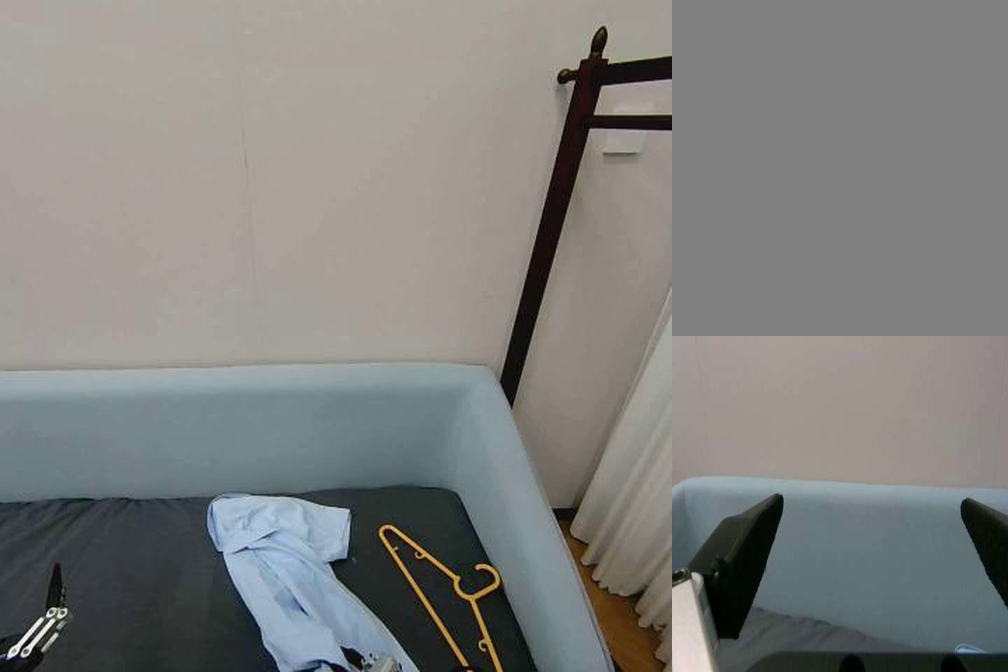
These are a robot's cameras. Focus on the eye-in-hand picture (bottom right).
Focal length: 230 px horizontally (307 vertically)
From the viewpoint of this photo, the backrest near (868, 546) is 29.4 inches away.
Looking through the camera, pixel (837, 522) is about 30.5 inches away.
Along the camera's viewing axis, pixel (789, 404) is 34.5 inches out.
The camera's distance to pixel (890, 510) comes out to 27.6 inches.
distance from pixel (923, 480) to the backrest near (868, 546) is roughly 9.8 inches
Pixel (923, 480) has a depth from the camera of 29.5 inches.
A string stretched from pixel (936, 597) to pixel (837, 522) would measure 14.4 inches.
